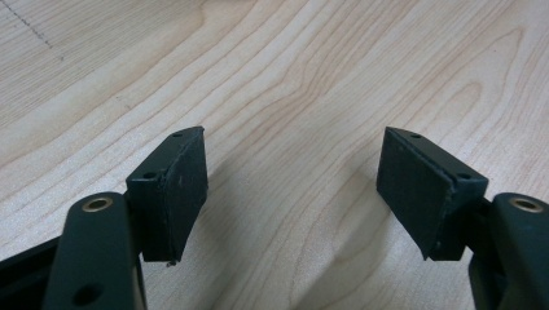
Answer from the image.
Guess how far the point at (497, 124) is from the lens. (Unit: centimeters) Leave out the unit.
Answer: 11.8
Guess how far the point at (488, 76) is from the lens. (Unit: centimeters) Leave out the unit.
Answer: 13.0
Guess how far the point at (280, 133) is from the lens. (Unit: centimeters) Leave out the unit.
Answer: 11.5
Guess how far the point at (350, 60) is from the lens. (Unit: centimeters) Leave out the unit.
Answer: 13.3
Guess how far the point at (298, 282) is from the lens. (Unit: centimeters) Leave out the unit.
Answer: 9.1
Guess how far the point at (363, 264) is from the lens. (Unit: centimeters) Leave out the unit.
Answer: 9.4
